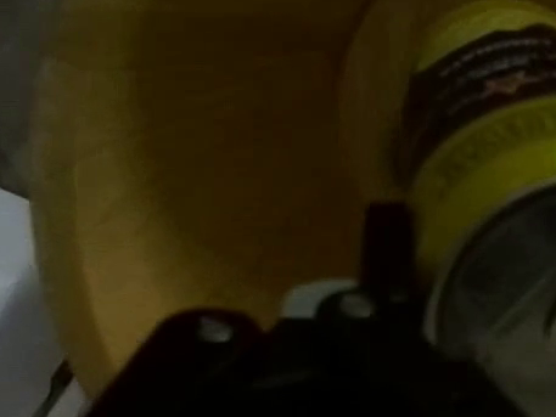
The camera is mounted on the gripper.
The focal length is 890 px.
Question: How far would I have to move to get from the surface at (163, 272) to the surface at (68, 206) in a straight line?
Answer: approx. 48 millimeters

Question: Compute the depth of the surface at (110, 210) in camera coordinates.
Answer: approx. 280 millimeters

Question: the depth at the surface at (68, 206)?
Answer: approx. 268 millimeters

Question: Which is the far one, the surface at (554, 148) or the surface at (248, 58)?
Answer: the surface at (248, 58)

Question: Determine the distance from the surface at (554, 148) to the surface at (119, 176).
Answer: approx. 171 millimeters

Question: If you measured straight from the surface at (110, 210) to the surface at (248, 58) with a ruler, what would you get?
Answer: approx. 80 millimeters

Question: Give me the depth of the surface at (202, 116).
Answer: approx. 312 millimeters

